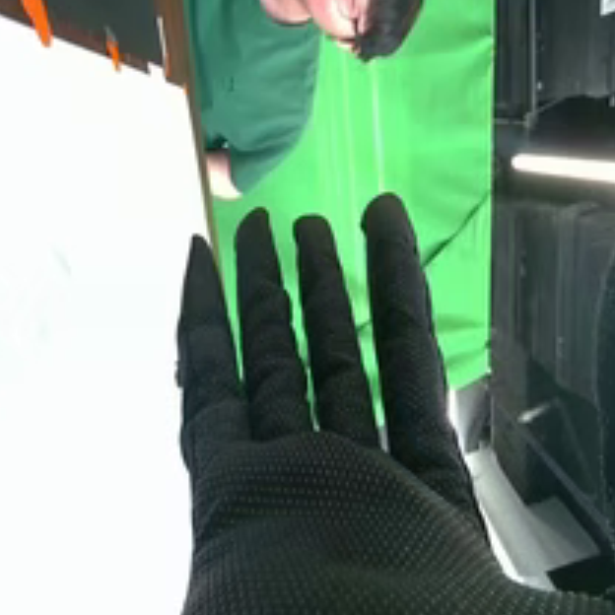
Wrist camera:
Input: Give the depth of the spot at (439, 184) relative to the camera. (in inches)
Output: 59.1 inches
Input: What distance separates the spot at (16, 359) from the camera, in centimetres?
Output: 14.8 centimetres
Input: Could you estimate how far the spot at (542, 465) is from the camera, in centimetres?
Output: 284.7 centimetres
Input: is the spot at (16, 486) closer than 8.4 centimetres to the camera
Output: No
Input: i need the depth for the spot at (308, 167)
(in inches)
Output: 58.7 inches
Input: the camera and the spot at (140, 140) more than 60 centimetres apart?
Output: No
